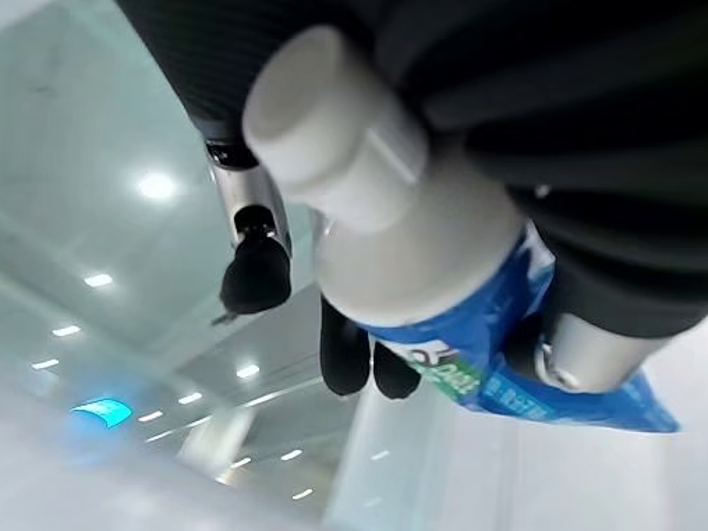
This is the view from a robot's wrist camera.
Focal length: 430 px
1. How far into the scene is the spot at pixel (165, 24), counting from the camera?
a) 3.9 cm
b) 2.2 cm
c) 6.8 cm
c
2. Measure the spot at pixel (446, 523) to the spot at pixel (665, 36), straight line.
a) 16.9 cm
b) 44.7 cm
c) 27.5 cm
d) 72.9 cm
d
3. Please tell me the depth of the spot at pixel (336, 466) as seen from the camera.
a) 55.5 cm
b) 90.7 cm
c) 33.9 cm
a
